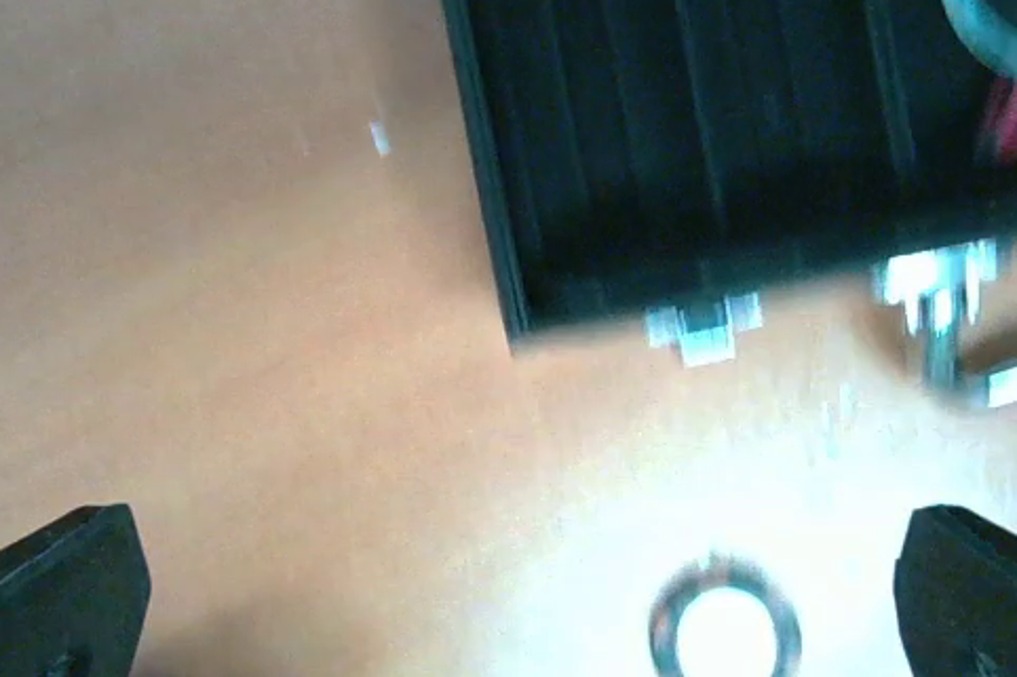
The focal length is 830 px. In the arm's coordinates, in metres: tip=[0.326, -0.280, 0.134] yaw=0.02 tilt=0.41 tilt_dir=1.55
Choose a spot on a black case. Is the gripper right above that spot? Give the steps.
Black case: pixel (722, 87)
Going straight down, the gripper lands at: (512, 381)
Offset right in the image: about 0.051 m
Offset up in the image: about 0.074 m
Image right, in the arm's axes = (cos(yaw), sin(yaw)) = (cos(0.02), sin(0.02)) = (1.000, 0.020)
Image up, in the arm's axes = (-sin(yaw), cos(yaw)) = (-0.020, 1.000)
Move = offset right * image right + offset up * image up = 0.051 * (1.000, 0.020) + 0.074 * (-0.020, 1.000) = (0.050, 0.075) m
New position = tip + move = (0.326, -0.280) + (0.050, 0.075) = (0.376, -0.205) m
Distance to move = sqrt(0.050^2 + 0.075^2) = 0.090 m
Lined up (within 0.02 m)? 0.090 >= 0.02, so no
